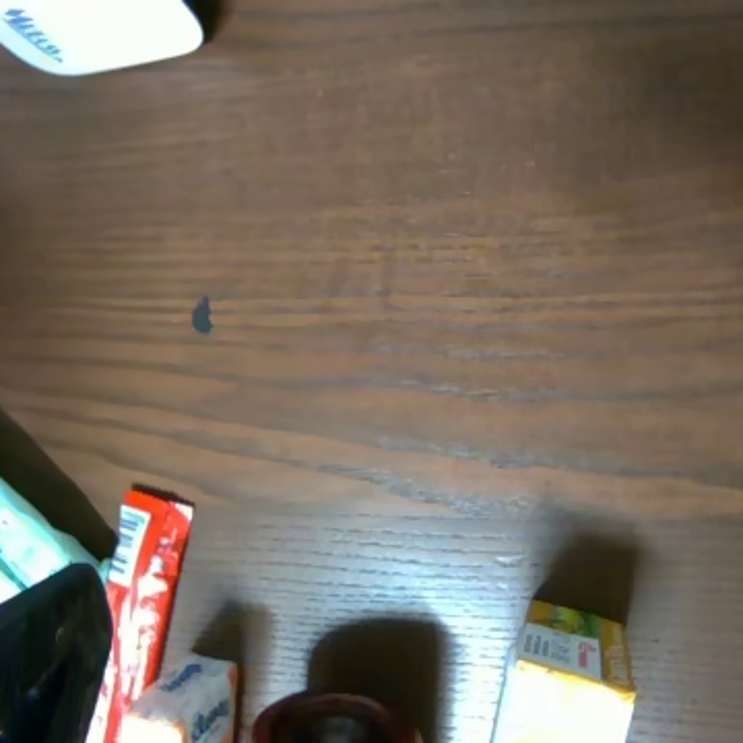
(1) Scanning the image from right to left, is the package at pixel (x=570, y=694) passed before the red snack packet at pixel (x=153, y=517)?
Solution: yes
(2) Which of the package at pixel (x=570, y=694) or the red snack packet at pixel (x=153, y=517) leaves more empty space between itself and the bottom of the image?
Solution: the red snack packet
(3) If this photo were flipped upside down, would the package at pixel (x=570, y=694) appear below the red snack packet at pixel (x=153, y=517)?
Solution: no
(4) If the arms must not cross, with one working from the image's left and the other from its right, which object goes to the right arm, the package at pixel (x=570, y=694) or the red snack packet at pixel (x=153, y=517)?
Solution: the package
